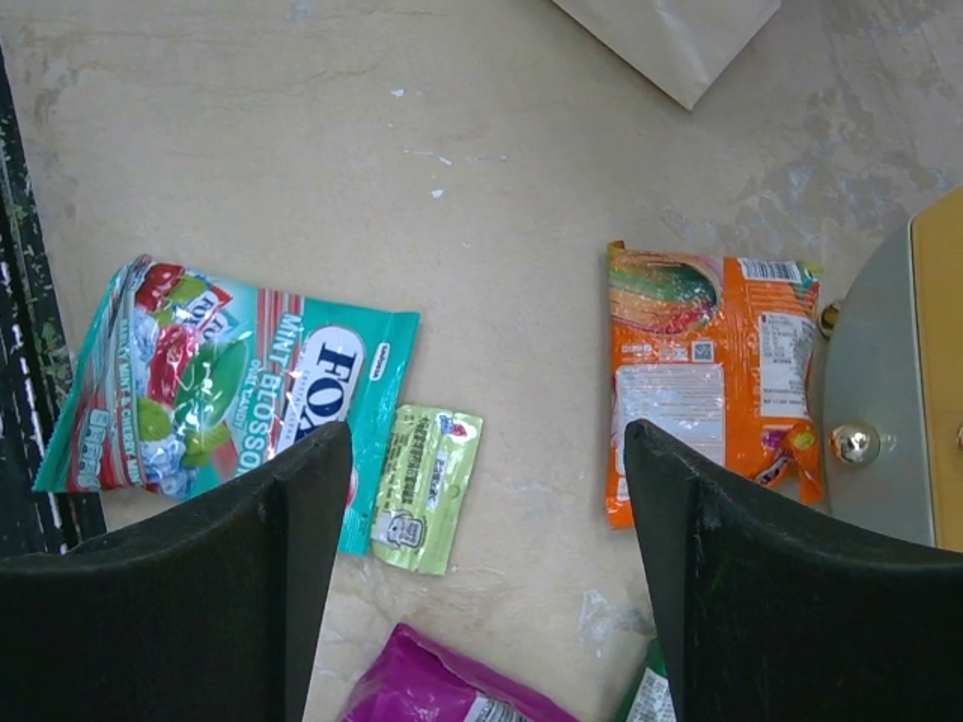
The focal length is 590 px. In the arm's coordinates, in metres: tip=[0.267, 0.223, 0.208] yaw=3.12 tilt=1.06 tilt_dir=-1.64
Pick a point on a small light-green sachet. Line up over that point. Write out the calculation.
Small light-green sachet: at (425, 485)
Going straight down, the gripper lands at: (464, 451)
Gap right in the image ~ -0.022 m
Gap up in the image ~ -0.018 m
Image right, in the arm's axes = (cos(yaw), sin(yaw)) = (cos(3.12), sin(3.12)) = (-1.000, 0.022)
Image up, in the arm's axes = (-sin(yaw), cos(yaw)) = (-0.022, -1.000)
Move = gap right * image right + gap up * image up = -0.022 * (-1.000, 0.022) + (-0.018) * (-0.022, -1.000) = (0.022, 0.018) m
Goal = tip + move = (0.267, 0.223) + (0.022, 0.018) = (0.289, 0.241) m
Length of the move = sqrt(0.022**2 + 0.018**2) = 0.028 m
Lined up before the move (within 0.02 m)? 0.028 >= 0.02, so no
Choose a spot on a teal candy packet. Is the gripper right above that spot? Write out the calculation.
Teal candy packet: at (227, 378)
Going straight down, the gripper lands at: (464, 451)
Gap right in the image ~ -0.125 m
Gap up in the image ~ 0.037 m
Image right, in the arm's axes = (cos(yaw), sin(yaw)) = (cos(3.12), sin(3.12)) = (-1.000, 0.022)
Image up, in the arm's axes = (-sin(yaw), cos(yaw)) = (-0.022, -1.000)
Move = gap right * image right + gap up * image up = -0.125 * (-1.000, 0.022) + 0.037 * (-0.022, -1.000) = (0.124, -0.040) m
Goal = tip + move = (0.267, 0.223) + (0.124, -0.040) = (0.391, 0.183) m
Length of the move = sqrt(0.124**2 + (-0.040)**2) = 0.130 m
Lined up (within 0.02 m)? 0.130 >= 0.02, so no
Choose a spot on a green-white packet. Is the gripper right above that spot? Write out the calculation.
Green-white packet: at (647, 700)
Going straight down, the gripper lands at: (464, 451)
Gap right in the image ~ 0.096 m
Gap up in the image ~ -0.129 m
Image right, in the arm's axes = (cos(yaw), sin(yaw)) = (cos(3.12), sin(3.12)) = (-1.000, 0.022)
Image up, in the arm's axes = (-sin(yaw), cos(yaw)) = (-0.022, -1.000)
Move = gap right * image right + gap up * image up = 0.096 * (-1.000, 0.022) + (-0.129) * (-0.022, -1.000) = (-0.093, 0.131) m
Goal = tip + move = (0.267, 0.223) + (-0.093, 0.131) = (0.174, 0.354) m
Length of the move = sqrt((-0.093)**2 + 0.131**2) = 0.161 m
Lined up (within 0.02 m)? 0.161 >= 0.02, so no
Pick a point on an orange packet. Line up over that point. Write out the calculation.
Orange packet: at (707, 378)
Going straight down, the gripper lands at: (464, 451)
Gap right in the image ~ 0.134 m
Gap up in the image ~ 0.040 m
Image right, in the arm's axes = (cos(yaw), sin(yaw)) = (cos(3.12), sin(3.12)) = (-1.000, 0.022)
Image up, in the arm's axes = (-sin(yaw), cos(yaw)) = (-0.022, -1.000)
Move = gap right * image right + gap up * image up = 0.134 * (-1.000, 0.022) + 0.040 * (-0.022, -1.000) = (-0.135, -0.037) m
Goal = tip + move = (0.267, 0.223) + (-0.135, -0.037) = (0.132, 0.186) m
Length of the move = sqrt((-0.135)**2 + (-0.037)**2) = 0.140 m
Lined up before the move (within 0.02 m)? 0.140 >= 0.02, so no
